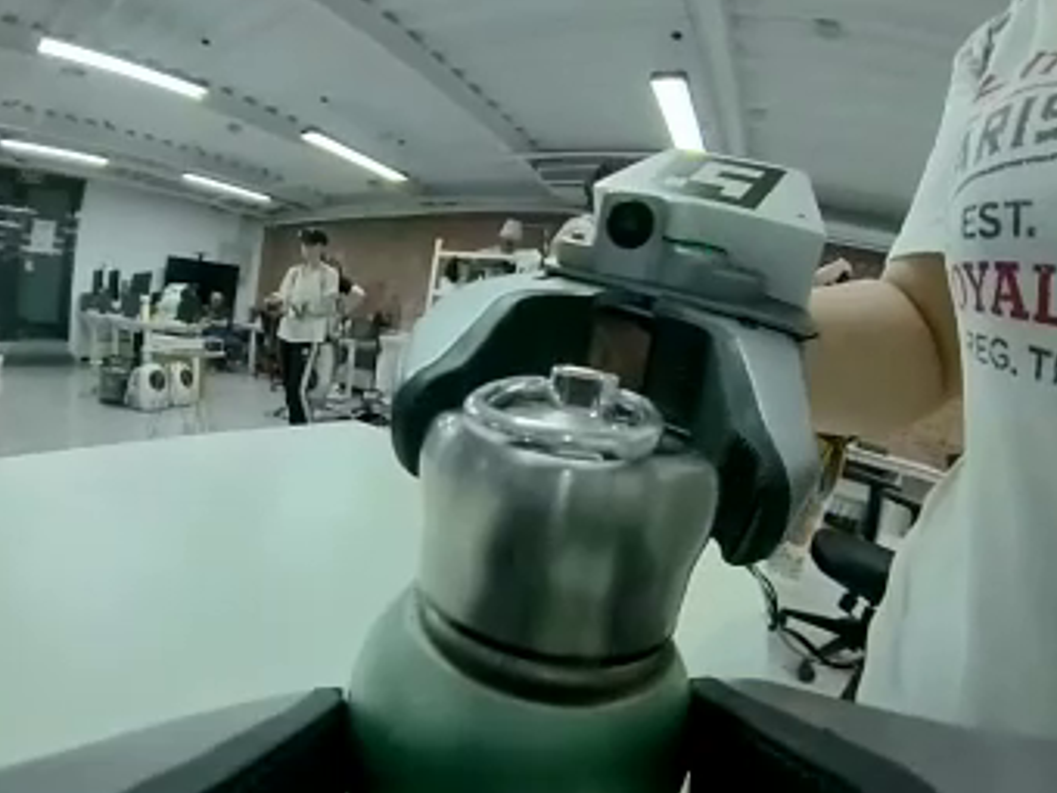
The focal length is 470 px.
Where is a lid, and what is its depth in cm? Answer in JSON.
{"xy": [564, 524], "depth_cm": 7.2}
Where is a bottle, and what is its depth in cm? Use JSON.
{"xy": [517, 695], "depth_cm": 7.8}
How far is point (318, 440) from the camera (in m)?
0.59
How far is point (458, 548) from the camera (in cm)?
8.0
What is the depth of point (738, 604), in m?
0.35
